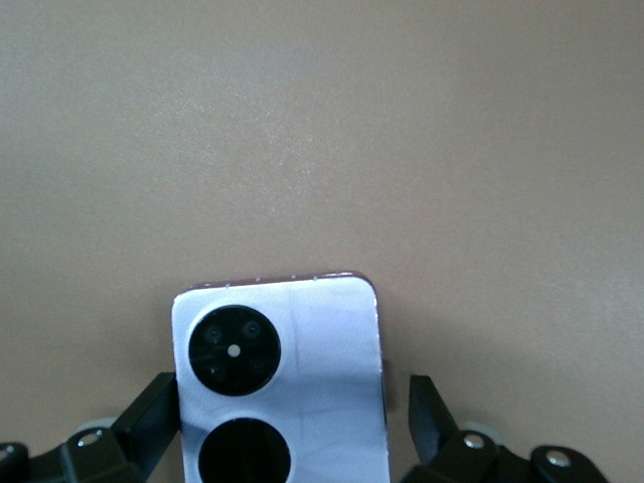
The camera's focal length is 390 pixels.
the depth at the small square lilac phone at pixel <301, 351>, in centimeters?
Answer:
14.0 centimeters.
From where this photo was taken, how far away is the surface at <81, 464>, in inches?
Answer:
3.8 inches.
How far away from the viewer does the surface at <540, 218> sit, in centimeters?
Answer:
16.2 centimeters.
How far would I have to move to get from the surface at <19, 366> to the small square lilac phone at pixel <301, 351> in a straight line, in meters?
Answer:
0.112 meters.
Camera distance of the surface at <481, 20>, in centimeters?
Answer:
16.4 centimeters.
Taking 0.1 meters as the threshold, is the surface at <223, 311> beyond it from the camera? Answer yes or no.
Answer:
Yes.
